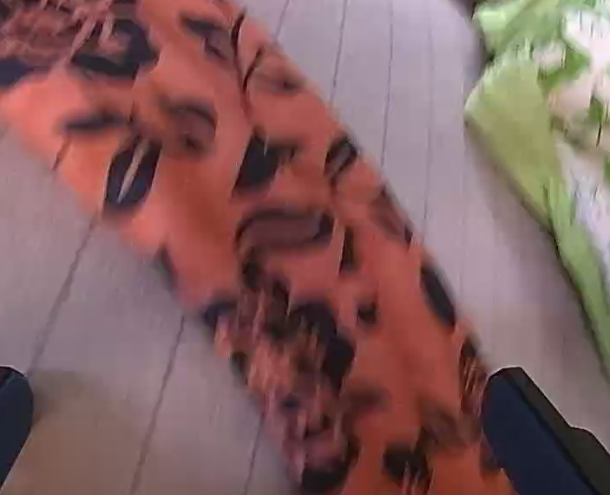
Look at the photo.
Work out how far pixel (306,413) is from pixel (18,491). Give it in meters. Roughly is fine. 0.08 m.
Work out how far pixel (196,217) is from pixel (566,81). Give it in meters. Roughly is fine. 0.22 m.
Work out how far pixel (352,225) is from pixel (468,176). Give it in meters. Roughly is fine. 0.14 m.
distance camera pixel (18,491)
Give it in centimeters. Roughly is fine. 10 cm.
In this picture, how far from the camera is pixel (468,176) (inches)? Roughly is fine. 12 in.
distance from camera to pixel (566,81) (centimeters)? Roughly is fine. 26 cm.
